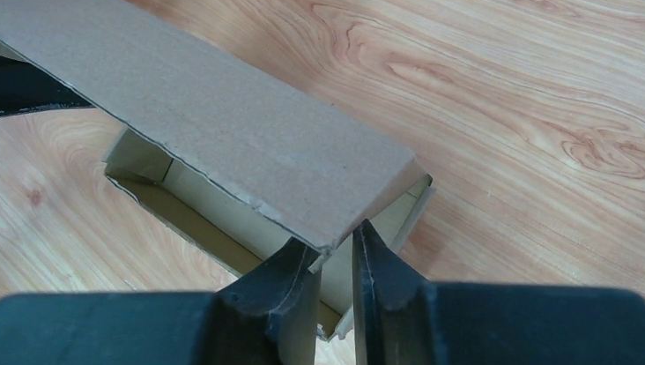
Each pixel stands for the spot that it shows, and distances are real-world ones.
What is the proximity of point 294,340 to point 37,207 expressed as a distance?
349 mm

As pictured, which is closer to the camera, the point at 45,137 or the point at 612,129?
the point at 612,129

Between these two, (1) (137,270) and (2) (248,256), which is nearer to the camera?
(2) (248,256)

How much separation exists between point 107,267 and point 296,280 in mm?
264

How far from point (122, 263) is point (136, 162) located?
0.084 metres

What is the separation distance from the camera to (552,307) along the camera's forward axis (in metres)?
0.033

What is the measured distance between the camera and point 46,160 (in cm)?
33.8

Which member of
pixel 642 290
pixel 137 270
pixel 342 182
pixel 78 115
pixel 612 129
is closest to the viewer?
pixel 342 182

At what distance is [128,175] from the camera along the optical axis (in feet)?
0.857

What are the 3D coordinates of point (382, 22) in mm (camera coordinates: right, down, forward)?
(45, -119, 279)

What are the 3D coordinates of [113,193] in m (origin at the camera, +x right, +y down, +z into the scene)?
(-0.168, 0.009, 0.309)

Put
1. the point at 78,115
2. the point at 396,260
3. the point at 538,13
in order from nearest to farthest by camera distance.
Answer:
the point at 396,260 < the point at 538,13 < the point at 78,115

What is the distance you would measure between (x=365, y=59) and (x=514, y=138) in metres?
0.117

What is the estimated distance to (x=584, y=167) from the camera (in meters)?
0.217

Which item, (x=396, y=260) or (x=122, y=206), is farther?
(x=122, y=206)

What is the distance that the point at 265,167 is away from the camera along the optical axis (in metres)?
0.120

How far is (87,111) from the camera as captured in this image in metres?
0.339

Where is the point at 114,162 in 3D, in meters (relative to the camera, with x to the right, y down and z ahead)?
(-0.135, -0.013, 0.250)

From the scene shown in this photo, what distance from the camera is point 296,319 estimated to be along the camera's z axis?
0.073 m

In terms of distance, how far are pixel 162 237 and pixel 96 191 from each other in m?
0.079

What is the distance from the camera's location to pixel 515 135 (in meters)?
0.233

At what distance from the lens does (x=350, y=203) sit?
116 millimetres

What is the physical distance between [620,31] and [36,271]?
0.459 meters
